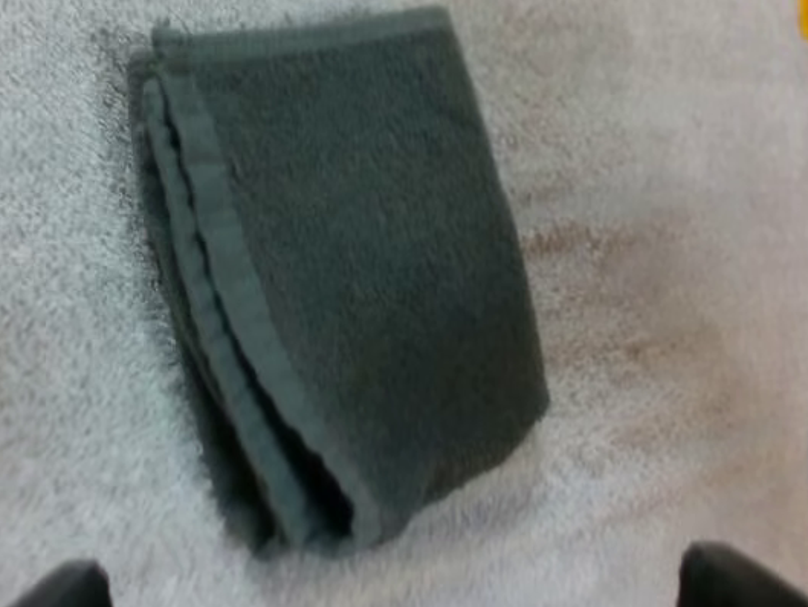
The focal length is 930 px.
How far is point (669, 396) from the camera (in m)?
0.44
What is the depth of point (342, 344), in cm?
28.4
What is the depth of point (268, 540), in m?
0.28
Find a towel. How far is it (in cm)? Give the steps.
Location: (330, 225)
Opposite edges: (273, 32), (415, 513)
Size in pixels = √((415 - 273)² + (513 - 32)²) = 502 px
True size ≈ 15.5 cm
Distance from the camera = focal length × true size / size in pixels = 930 × 15.5 / 502 = 28.7 cm
